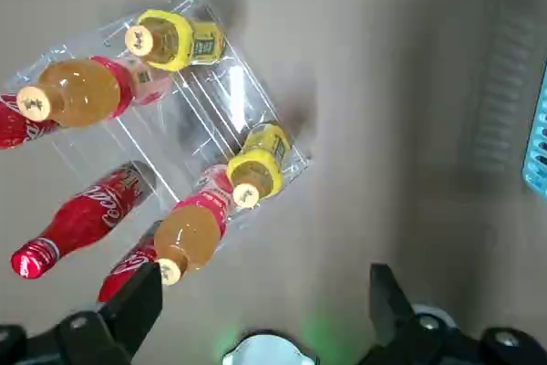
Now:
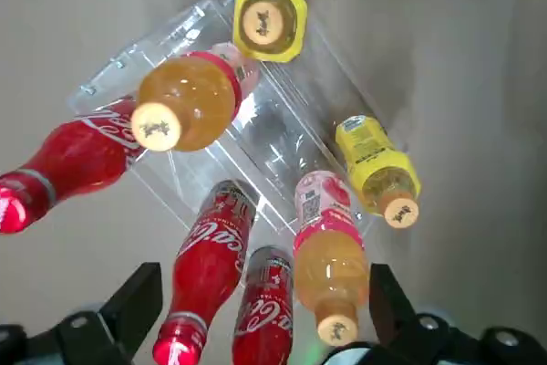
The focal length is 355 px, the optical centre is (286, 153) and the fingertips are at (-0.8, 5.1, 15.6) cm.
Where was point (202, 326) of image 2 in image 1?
[55, 251]
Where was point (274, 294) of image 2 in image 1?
[149, 252]
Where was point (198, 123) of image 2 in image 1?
[73, 106]
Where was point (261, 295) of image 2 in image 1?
[138, 251]
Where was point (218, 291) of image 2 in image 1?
[82, 231]
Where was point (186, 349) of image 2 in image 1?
[36, 262]
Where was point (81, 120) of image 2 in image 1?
out of view
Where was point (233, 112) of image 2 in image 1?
[118, 105]
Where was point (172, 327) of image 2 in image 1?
[32, 245]
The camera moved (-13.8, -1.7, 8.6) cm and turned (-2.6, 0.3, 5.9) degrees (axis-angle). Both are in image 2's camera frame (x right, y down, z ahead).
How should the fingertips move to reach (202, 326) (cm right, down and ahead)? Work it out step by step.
Match in image 1: (55, 251)
Lens distortion: small
Corrected for the turn = (55, 251) rotated by (2.6, -0.3, -5.9) degrees = (66, 257)
Disparity in x = 66 - 202 = -136 px
Pixels from centre = 66 - 286 = -220 px
Depth = (focal length · move right - pixels from centre · move ahead) / disparity = (355 · (-13.8) - (-220) · 8.6) / (-136) = (-4899 - (-1892)) / (-136) = -3007 / (-136) = 22.1 cm
Right of the camera = (x - centre x) · depth / focal length = (202 - 286) · 22.1 / 355 = -5.2 cm
Down from the camera = (y - centre y) · depth / focal length = (326 - 153) · 22.1 / 355 = 10.8 cm
Offset = (right, down, depth) - fingertips = (-5.2, 10.8, 22.1) - (-0.8, 5.1, 15.6) = (-4.4, 5.7, 6.5) cm
Between the fingers? no
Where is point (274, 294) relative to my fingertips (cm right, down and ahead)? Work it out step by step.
Match in image 1: (149, 252)
Lens distortion: small
Corrected for the turn = (149, 252) rotated by (2.6, -0.3, -5.9) degrees = (159, 248)
Disparity in x = 159 - 274 = -115 px
Pixels from centre = 159 - 286 = -127 px
Depth = (focal length · move right - pixels from centre · move ahead) / disparity = (355 · (-13.8) - (-127) · 8.6) / (-115) = (-4899 - (-1092.2)) / (-115) = -3806.8 / (-115) = 33.1 cm
Right of the camera = (x - centre x) · depth / focal length = (274 - 286) · 33.1 / 355 = -1.1 cm
Down from the camera = (y - centre y) · depth / focal length = (294 - 153) · 33.1 / 355 = 13.1 cm
Offset = (right, down, depth) - fingertips = (-1.1, 13.1, 33.1) - (-0.8, 5.1, 15.6) = (-0.3, 8.0, 17.5) cm
Between the fingers? no
